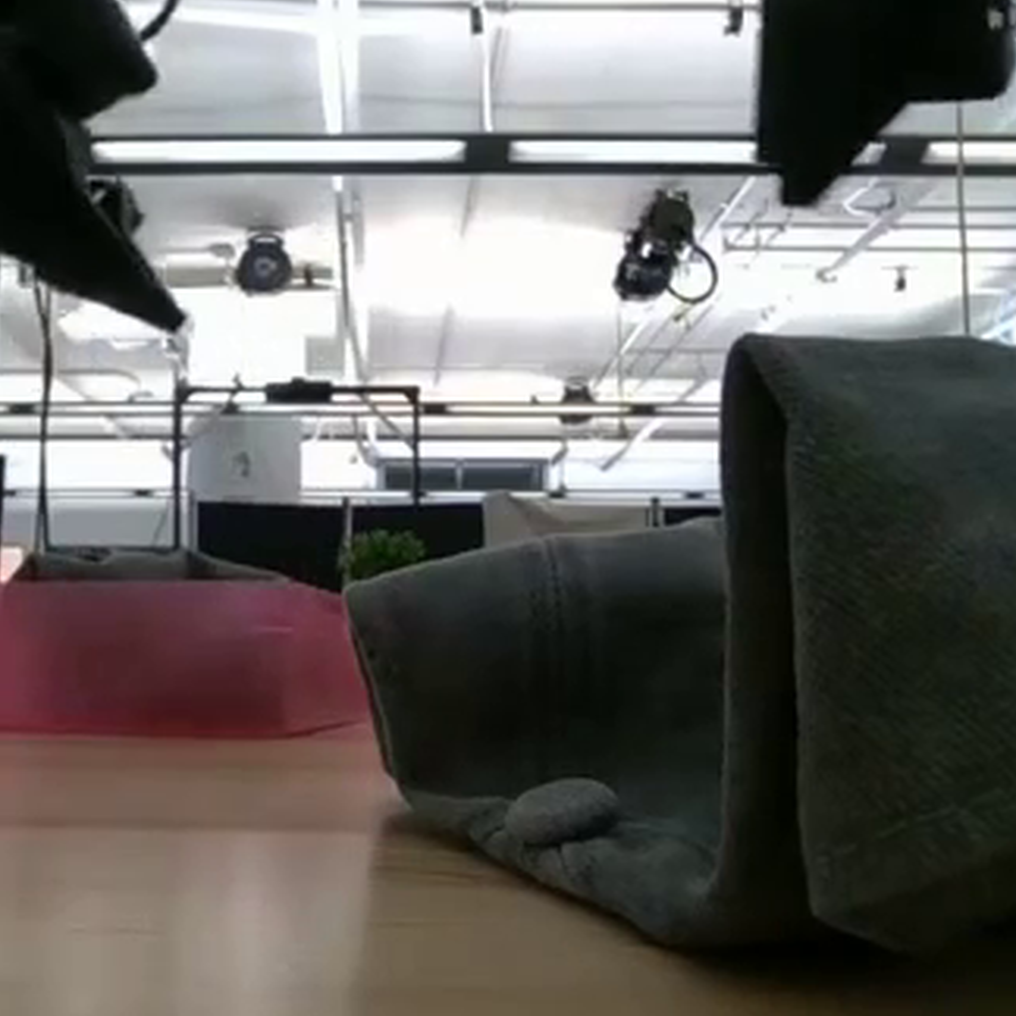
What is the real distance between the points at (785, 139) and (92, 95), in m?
0.306
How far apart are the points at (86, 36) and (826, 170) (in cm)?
29.1
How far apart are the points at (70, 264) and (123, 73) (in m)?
0.102
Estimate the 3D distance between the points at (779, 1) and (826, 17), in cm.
1.4
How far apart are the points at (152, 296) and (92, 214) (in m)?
0.038
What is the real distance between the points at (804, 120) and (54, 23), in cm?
29.9
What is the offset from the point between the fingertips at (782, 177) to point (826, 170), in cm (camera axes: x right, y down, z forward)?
1.4, -0.3, 0.4
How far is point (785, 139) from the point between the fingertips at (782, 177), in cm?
1.7
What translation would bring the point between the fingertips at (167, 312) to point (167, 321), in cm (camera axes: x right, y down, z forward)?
-0.3, 0.0, 1.7
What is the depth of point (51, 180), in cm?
40.6
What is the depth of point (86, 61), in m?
0.426
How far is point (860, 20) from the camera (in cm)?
26.1
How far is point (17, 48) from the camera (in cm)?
41.4
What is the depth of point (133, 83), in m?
0.457
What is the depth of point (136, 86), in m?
0.459
